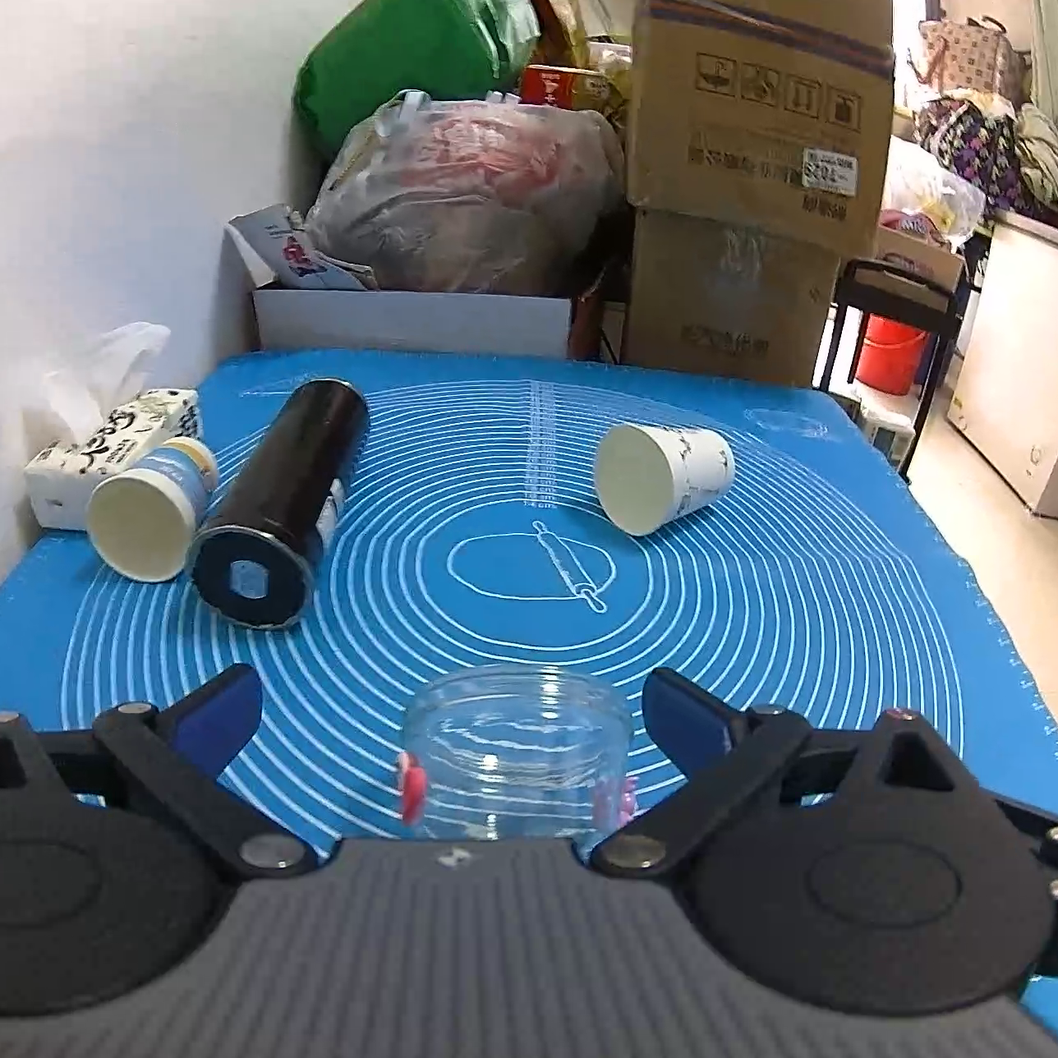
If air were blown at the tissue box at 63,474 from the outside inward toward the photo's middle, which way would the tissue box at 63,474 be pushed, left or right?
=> Right.
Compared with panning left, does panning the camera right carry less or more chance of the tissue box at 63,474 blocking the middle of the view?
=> Less.
